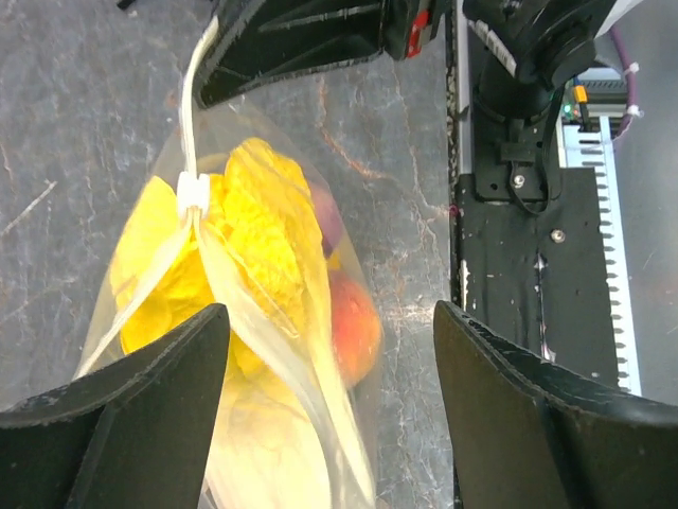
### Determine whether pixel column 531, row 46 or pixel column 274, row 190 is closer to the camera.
pixel column 274, row 190

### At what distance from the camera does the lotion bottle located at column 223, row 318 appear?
This image doesn't seem to have a lotion bottle in it.

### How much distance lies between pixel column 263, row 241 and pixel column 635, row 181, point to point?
0.348 m

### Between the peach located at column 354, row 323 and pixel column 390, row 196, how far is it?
0.117 m

